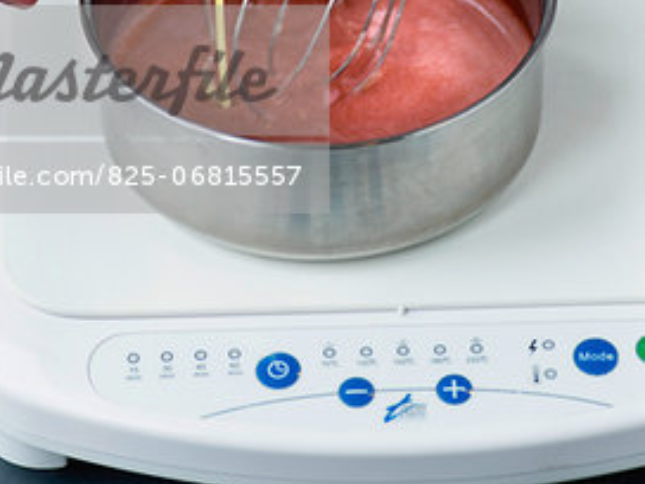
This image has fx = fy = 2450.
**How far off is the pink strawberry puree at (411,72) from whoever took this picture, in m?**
Its depth is about 0.869 meters.

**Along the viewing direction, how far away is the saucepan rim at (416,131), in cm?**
The saucepan rim at (416,131) sits about 77.3 centimeters away.

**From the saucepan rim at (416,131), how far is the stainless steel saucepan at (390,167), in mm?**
That's roughly 19 millimeters.

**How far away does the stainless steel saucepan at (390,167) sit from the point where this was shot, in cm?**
The stainless steel saucepan at (390,167) sits about 78.6 centimeters away.

